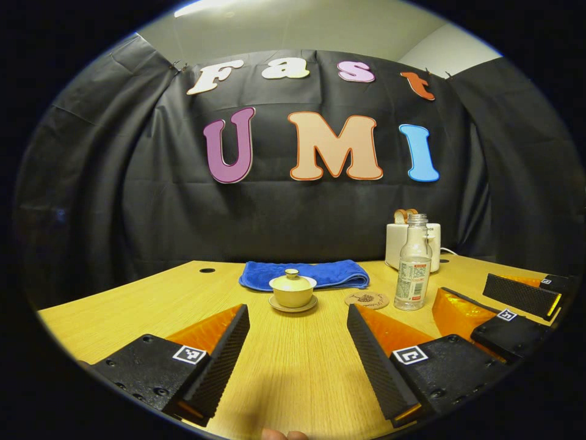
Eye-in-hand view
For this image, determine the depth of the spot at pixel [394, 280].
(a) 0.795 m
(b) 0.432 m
b
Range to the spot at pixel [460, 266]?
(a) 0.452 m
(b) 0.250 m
a
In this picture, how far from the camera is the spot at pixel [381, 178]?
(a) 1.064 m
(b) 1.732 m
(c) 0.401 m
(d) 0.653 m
d
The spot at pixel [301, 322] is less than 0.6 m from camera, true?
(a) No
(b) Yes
b
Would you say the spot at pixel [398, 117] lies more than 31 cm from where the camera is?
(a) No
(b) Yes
b
